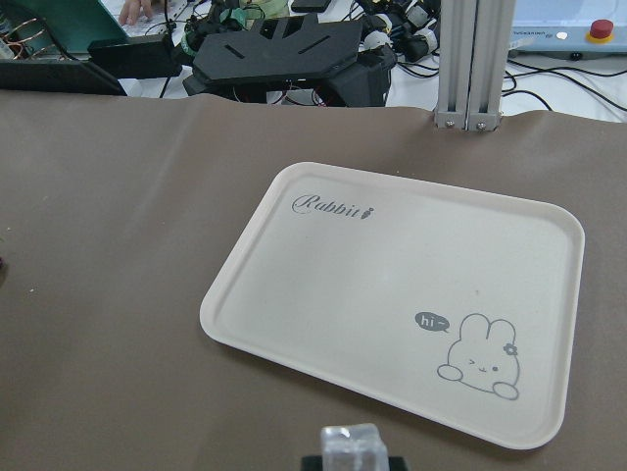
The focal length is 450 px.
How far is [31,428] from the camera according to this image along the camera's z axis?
39.9 centimetres

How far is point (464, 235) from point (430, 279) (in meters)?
0.058

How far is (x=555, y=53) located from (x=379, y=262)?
507 mm

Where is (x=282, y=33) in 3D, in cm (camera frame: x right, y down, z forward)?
(-4.7, -29.3, 66.3)

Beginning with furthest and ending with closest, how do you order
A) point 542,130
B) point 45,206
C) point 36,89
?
point 36,89 > point 45,206 > point 542,130

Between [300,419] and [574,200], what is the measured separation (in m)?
0.320

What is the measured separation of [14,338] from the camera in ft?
1.510

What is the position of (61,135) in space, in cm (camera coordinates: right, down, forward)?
(-36.7, -14.2, 65.6)

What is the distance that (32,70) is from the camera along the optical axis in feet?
2.344

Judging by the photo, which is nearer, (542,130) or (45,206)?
(542,130)

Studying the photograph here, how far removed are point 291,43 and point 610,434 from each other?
57.6 cm

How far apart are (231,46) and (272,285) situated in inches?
16.12

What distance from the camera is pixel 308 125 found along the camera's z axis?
56.2cm

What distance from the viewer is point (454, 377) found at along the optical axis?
35.4cm

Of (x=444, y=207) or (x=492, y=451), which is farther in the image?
(x=444, y=207)

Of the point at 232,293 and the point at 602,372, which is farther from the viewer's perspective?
the point at 232,293

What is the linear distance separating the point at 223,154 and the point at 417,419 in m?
0.375

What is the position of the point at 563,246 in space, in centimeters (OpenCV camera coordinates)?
(22.0, 1.1, 39.9)

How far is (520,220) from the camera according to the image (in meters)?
0.424

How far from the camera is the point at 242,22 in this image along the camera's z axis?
31.02 inches

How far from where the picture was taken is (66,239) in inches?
20.78

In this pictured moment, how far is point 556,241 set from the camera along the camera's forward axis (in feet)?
1.325

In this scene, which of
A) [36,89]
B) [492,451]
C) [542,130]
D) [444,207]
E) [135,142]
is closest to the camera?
[492,451]
